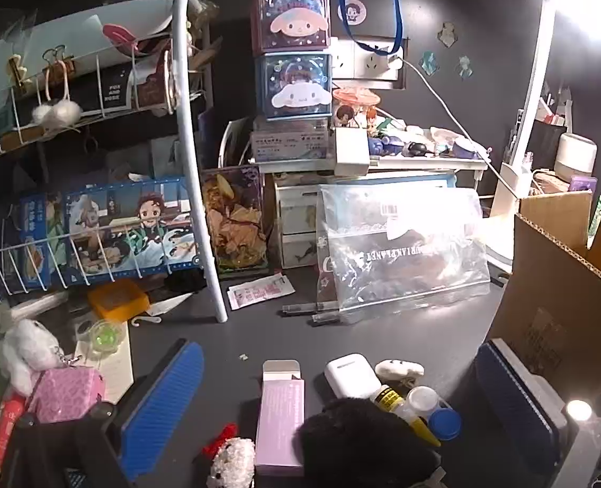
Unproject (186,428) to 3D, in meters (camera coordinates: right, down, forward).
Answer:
(-0.112, 0.170, 0.256)

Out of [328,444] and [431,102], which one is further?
[431,102]

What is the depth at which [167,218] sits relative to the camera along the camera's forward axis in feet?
1.164

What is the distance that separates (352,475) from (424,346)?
0.617 ft

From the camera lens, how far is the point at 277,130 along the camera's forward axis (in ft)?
1.225

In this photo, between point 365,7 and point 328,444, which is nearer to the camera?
point 328,444

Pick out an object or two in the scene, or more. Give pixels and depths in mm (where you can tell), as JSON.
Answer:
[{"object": "white wire rack", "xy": [77, 232]}, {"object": "red bow", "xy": [222, 439], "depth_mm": 225}, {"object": "dark desk", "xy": [247, 327], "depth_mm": 372}, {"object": "white earbud case", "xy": [350, 375], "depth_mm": 283}, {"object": "clear plastic bag", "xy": [400, 253]}, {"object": "lilac box", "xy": [281, 423], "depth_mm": 235}]

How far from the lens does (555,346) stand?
7.57 inches

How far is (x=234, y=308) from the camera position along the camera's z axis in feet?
1.310

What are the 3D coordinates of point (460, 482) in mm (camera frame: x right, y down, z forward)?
(124, 198, 188)

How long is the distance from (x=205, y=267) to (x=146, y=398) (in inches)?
10.64

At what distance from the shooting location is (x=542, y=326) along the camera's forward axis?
0.683 feet

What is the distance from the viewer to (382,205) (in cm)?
38.5

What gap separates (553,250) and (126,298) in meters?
0.458

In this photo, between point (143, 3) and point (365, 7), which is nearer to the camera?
point (143, 3)

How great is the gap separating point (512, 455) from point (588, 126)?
2.236 feet

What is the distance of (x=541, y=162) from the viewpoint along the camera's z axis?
54.3cm

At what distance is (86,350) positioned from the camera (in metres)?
0.316
